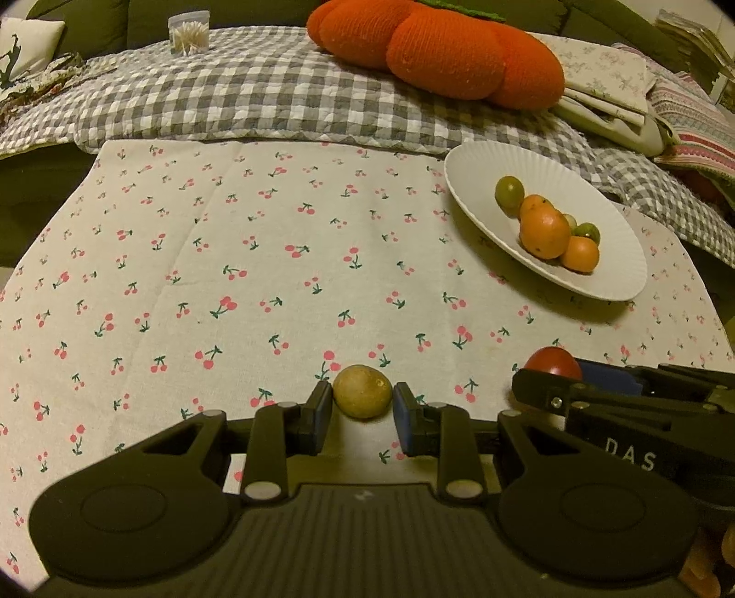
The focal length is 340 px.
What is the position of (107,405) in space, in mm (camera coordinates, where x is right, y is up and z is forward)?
(-149, -55, 153)

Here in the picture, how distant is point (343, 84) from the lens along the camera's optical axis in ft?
1.051

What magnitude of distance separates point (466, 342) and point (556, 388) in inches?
3.06

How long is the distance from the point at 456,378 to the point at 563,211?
0.240m

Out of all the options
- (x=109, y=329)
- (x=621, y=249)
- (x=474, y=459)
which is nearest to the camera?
(x=474, y=459)

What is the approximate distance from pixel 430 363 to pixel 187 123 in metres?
0.348

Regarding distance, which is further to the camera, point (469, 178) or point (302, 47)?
point (302, 47)

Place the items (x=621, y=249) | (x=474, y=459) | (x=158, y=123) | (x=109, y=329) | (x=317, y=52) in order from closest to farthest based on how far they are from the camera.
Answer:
(x=474, y=459), (x=109, y=329), (x=621, y=249), (x=158, y=123), (x=317, y=52)

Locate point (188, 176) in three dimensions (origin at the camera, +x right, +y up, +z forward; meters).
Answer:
(-0.168, 0.128, 0.281)

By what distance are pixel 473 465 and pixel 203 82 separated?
0.429 meters

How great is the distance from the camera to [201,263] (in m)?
0.222

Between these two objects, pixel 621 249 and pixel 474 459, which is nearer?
pixel 474 459

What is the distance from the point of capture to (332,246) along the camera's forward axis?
242mm

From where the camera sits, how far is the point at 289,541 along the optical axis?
4.6 cm

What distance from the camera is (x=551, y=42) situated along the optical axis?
47.1cm

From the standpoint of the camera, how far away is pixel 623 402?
0.098m

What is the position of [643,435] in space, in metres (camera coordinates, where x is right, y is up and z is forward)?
(0.086, -0.038, 0.073)

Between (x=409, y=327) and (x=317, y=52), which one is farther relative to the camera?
(x=317, y=52)

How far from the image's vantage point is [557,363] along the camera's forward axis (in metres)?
0.172

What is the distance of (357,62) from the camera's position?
32.5 centimetres

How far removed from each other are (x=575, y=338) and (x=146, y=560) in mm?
272

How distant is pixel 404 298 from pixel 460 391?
70 mm

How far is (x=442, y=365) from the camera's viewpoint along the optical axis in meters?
0.199
